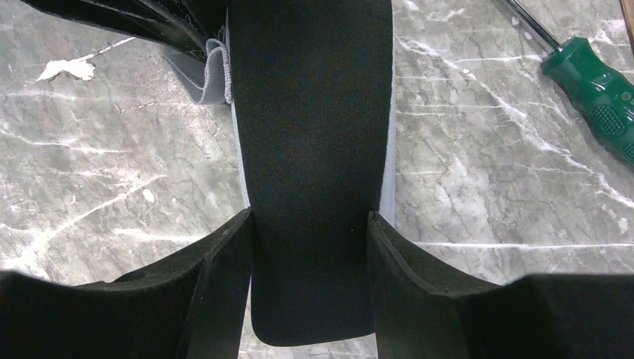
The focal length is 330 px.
The axial distance from the jaws to the shaft located at (x=551, y=39) is 7.7 centimetres.
Compared with the fingertips, the shaft located at (x=551, y=39) sits off to the side by 12.1 centimetres to the right.
